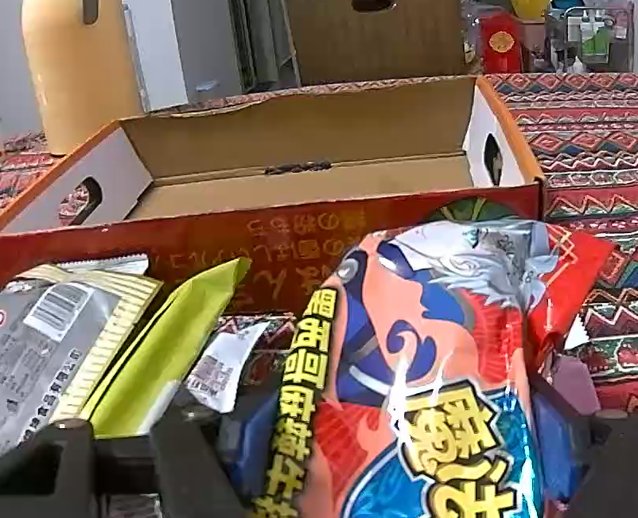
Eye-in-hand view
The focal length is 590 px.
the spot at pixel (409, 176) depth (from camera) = 46.9 cm.
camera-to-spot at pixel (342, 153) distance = 50.5 cm.
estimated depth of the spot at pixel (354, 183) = 47.3 cm.
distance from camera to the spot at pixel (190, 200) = 49.5 cm.
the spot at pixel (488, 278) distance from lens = 13.5 cm.
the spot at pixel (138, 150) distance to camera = 52.3 cm.
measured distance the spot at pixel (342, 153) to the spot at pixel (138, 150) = 18.8 cm.
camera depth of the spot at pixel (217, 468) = 8.1 cm.
